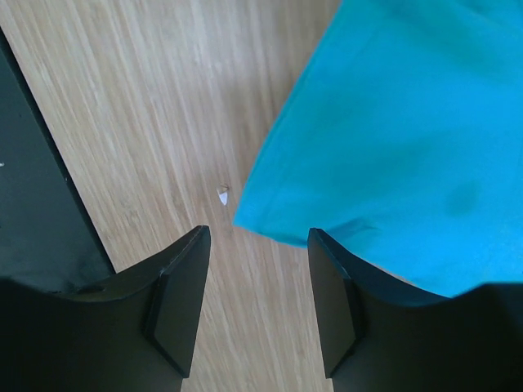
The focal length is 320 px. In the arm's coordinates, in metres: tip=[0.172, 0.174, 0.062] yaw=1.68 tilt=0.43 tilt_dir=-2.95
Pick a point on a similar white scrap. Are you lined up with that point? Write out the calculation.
Similar white scrap: pixel (223, 193)
Going straight down, the gripper lands at: (261, 187)
Error right in the picture ~ -0.024 m
Error up in the picture ~ -0.006 m
Picture right, in the arm's axes = (cos(yaw), sin(yaw)) = (cos(1.68), sin(1.68)) = (-0.109, 0.994)
Picture up, in the arm's axes = (-sin(yaw), cos(yaw)) = (-0.994, -0.109)
Move = error right * picture right + error up * picture up = -0.024 * (-0.109, 0.994) + (-0.006) * (-0.994, -0.109) = (0.009, -0.023) m
Target = tip + move = (0.172, 0.174) + (0.009, -0.023) = (0.181, 0.151) m
Distance to move = sqrt(0.009**2 + (-0.023)**2) = 0.025 m
Lined up (within 0.02 m)? 0.025 >= 0.02, so no
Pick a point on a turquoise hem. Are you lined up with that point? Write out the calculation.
Turquoise hem: pixel (392, 140)
Going straight down, the gripper lands at: (261, 187)
Error right in the picture ~ 0.073 m
Error up in the picture ~ 0.032 m
Picture right, in the arm's axes = (cos(yaw), sin(yaw)) = (cos(1.68), sin(1.68)) = (-0.109, 0.994)
Picture up, in the arm's axes = (-sin(yaw), cos(yaw)) = (-0.994, -0.109)
Move = error right * picture right + error up * picture up = 0.073 * (-0.109, 0.994) + 0.032 * (-0.994, -0.109) = (-0.040, 0.069) m
Target = tip + move = (0.172, 0.174) + (-0.040, 0.069) = (0.132, 0.243) m
Distance to move = sqrt((-0.040)**2 + 0.069**2) = 0.080 m
Lined up (within 0.02 m)? 0.080 >= 0.02, so no
